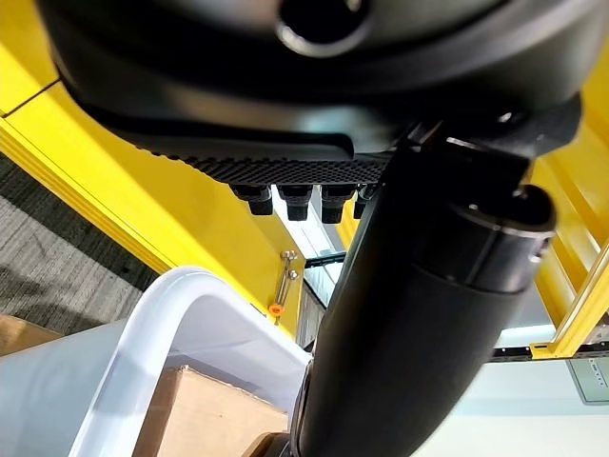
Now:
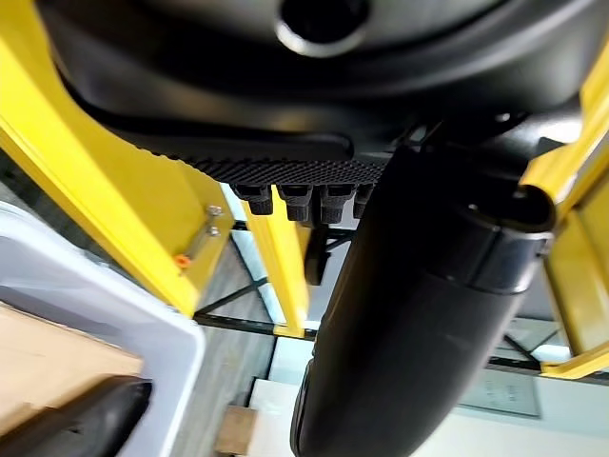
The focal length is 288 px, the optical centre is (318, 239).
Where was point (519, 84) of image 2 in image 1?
on the gripper
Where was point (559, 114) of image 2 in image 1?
moved
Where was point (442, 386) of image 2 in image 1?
on the gripper
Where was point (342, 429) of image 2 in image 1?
on the gripper
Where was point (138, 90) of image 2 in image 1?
on the gripper
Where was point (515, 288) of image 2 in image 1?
on the gripper
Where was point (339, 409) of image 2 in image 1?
on the gripper
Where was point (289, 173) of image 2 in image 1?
on the gripper
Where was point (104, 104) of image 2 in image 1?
on the gripper
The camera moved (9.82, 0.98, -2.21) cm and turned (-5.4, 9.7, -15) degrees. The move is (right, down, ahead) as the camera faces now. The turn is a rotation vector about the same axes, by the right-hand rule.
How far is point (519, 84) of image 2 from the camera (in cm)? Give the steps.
In image 1: it moves with the camera, so can't triangulate
Depth ≈ 4.6 cm
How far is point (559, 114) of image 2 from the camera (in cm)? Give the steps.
In image 1: it moved, so can't triangulate
Depth ≈ 4.9 cm
